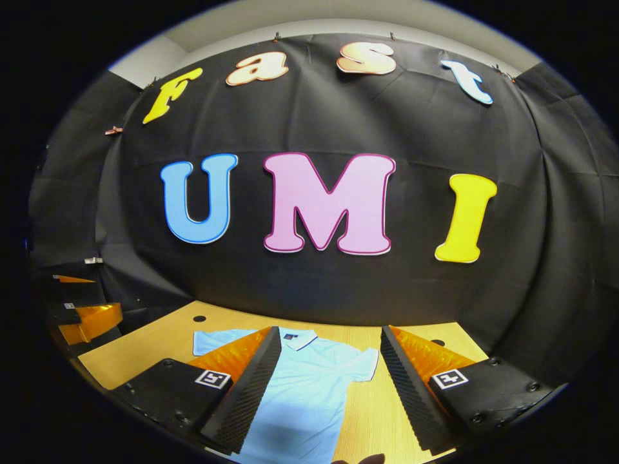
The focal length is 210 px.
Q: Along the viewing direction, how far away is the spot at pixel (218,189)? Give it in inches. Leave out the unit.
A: 22.5
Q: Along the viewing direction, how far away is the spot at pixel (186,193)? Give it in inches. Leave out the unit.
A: 23.4
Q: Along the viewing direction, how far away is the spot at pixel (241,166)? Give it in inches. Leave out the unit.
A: 22.5
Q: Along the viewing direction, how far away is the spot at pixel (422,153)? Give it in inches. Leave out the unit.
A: 18.8
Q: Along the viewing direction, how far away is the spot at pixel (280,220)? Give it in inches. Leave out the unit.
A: 22.5
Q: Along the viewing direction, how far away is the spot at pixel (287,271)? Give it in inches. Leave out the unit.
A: 24.1
